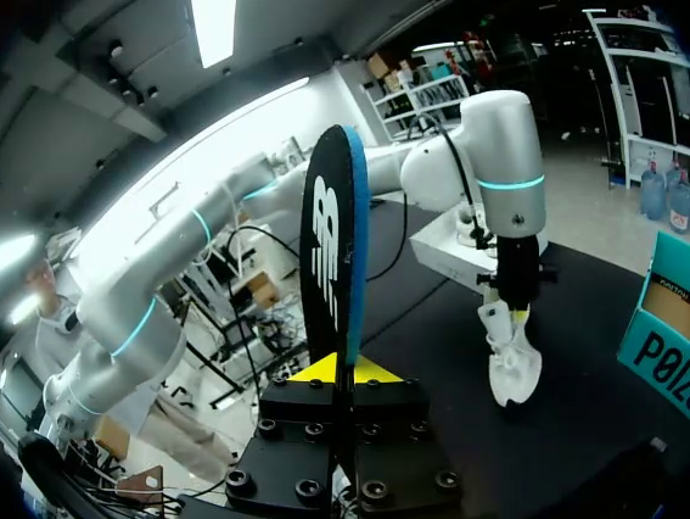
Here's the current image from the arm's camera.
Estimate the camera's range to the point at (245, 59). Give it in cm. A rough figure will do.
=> 325 cm, roughly.
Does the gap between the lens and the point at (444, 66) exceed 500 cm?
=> No.
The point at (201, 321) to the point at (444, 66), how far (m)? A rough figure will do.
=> ~4.18 m
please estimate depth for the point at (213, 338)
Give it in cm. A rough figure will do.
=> The camera is 200 cm from the point at (213, 338).
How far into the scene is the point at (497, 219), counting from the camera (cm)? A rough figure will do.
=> 30 cm.
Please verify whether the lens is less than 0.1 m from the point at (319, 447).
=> Yes.
